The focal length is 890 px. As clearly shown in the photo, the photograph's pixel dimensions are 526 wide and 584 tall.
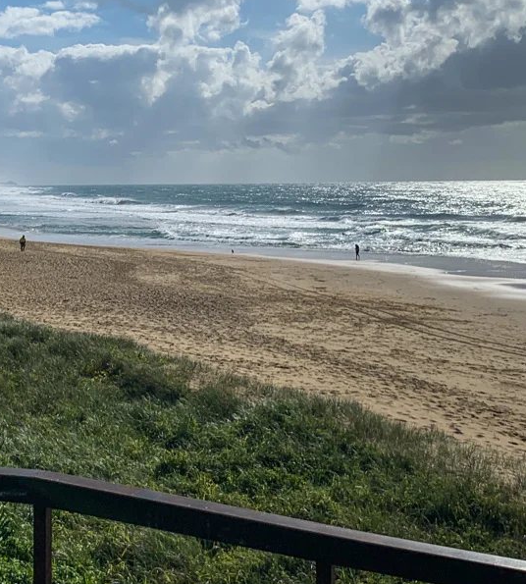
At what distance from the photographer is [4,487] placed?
4.09 meters

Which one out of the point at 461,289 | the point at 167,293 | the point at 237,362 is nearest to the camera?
the point at 237,362

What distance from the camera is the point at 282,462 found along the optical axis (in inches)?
402

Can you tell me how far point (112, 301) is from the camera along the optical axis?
26768 millimetres

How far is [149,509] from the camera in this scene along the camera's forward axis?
12.7 ft

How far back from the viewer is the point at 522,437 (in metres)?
14.4

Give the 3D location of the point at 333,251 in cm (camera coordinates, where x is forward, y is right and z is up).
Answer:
(5034, 383, 230)

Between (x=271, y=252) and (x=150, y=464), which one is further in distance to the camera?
(x=271, y=252)

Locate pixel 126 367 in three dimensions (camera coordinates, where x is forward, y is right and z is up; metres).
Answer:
(14.00, -2.16, -1.18)

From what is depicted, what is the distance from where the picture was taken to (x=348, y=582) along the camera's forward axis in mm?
7462

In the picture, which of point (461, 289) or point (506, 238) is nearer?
point (461, 289)

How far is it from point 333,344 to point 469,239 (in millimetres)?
39542

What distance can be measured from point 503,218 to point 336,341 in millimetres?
63377

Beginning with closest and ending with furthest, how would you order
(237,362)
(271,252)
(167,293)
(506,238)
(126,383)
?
(126,383) → (237,362) → (167,293) → (271,252) → (506,238)

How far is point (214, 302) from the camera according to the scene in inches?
1085

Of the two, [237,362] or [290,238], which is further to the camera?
[290,238]

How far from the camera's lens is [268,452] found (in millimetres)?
10434

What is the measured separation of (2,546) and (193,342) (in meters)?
13.7

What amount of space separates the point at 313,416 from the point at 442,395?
5.49m

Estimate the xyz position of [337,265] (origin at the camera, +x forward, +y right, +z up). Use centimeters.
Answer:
(4216, 337, 129)

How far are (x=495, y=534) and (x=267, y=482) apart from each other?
2.22 metres

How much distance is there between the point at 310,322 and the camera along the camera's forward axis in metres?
24.9

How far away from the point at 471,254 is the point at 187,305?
26.5 m
